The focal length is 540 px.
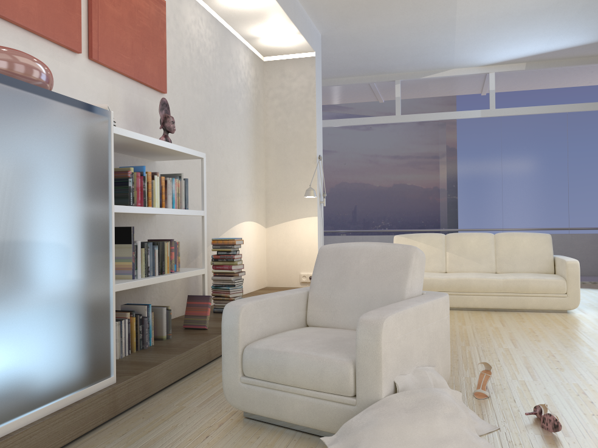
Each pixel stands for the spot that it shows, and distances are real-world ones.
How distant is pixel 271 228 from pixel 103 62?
12.3 ft

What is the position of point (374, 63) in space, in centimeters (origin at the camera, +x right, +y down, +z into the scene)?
(122, -259, 868)

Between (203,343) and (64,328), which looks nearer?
(64,328)

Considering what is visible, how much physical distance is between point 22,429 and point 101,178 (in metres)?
1.18

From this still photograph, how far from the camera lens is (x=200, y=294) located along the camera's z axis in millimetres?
5259

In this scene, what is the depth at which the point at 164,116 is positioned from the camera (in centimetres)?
414

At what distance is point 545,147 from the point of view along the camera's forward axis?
28.5 ft

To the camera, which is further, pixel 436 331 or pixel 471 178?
pixel 471 178

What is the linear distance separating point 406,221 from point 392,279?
500 inches

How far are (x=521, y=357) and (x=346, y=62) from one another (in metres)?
6.01

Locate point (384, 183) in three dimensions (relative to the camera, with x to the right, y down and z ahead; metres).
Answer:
(2.38, -1.14, 15.00)

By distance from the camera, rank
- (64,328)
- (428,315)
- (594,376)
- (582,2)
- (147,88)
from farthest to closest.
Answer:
(582,2) → (147,88) → (594,376) → (428,315) → (64,328)

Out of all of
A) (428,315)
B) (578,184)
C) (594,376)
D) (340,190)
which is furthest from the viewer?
(340,190)

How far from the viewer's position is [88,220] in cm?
258

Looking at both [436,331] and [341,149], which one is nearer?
[436,331]

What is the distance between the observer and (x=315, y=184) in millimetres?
7009

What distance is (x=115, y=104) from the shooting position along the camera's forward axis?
395 centimetres

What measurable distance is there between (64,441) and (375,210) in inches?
511

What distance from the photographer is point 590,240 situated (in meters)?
8.50

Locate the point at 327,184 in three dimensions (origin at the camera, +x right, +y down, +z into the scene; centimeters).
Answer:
(75, -105, 1425)

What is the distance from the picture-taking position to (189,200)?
506 centimetres

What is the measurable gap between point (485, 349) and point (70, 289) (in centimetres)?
302

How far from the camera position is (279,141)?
714 cm
